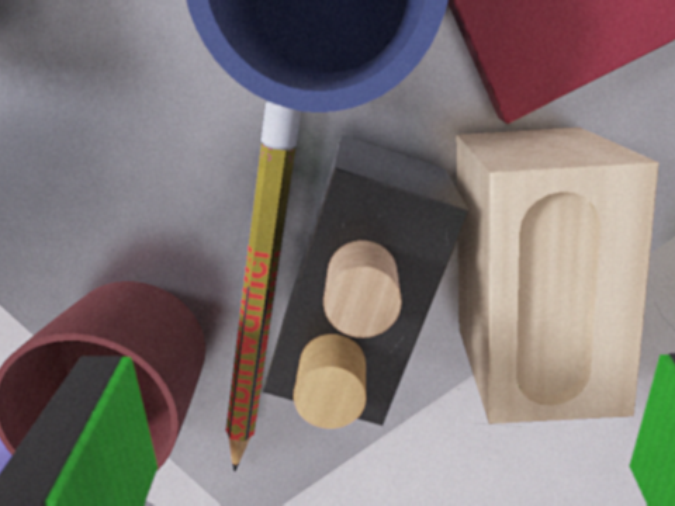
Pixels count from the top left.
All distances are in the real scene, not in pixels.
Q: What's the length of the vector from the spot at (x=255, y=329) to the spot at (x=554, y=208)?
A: 10.2 centimetres.
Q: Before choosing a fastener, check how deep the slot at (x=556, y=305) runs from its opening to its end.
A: 0.5 centimetres.
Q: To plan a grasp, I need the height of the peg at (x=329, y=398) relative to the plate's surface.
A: 1.6 centimetres.
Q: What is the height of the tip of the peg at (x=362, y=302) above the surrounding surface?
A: 1.8 centimetres.
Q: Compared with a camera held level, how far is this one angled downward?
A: 70°.
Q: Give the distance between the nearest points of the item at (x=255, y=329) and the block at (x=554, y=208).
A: 4.7 centimetres.
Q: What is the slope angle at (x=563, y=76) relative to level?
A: 0°.
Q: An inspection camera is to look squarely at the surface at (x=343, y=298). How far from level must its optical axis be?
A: 90°.
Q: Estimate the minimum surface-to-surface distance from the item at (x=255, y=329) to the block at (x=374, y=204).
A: 0.4 centimetres.
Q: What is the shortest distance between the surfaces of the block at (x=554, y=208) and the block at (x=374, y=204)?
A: 0.4 centimetres.
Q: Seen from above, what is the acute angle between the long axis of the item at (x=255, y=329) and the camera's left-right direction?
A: 81°.
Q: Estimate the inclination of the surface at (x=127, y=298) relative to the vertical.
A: 4°.
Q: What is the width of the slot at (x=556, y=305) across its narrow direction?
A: 1.9 centimetres.
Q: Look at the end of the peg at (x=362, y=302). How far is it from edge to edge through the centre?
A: 1.7 centimetres.
